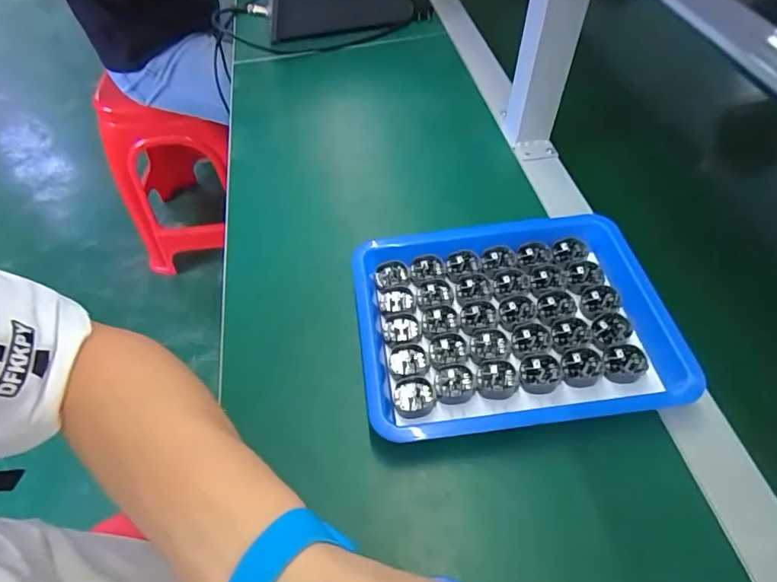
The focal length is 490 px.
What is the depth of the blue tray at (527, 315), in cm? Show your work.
Endpoints: (365, 396), (694, 355)
True span ≈ 24.3 cm
Span in the image = √((694 - 365)² + (396 - 355)²) = 332 px
Depth = focal length × true span / span in the image = 490 × 24.3 / 332 = 35.9 cm
